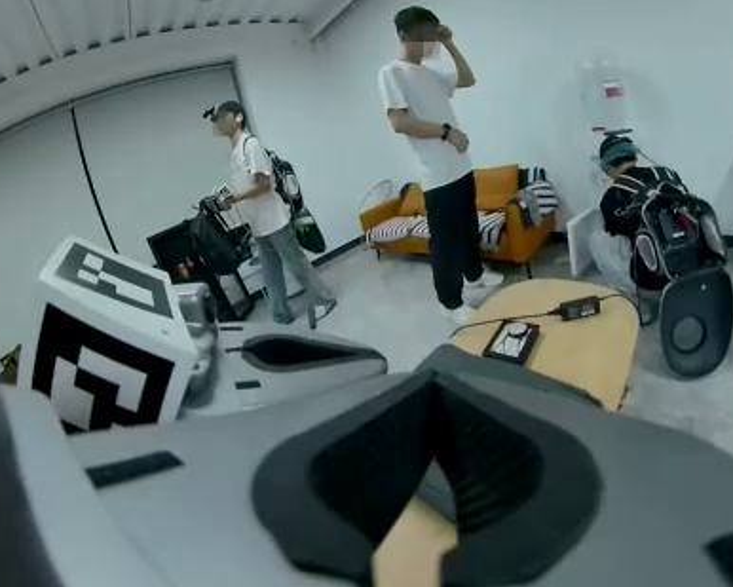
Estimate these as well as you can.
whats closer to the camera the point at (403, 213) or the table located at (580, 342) the table located at (580, 342)
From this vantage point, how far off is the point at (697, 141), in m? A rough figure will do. around 0.75 metres
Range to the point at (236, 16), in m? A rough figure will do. around 1.97 metres
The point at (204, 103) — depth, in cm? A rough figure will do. around 242 centimetres
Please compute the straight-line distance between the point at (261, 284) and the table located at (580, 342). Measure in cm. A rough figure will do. around 287 centimetres
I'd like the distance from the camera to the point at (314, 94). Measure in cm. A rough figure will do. around 280 centimetres
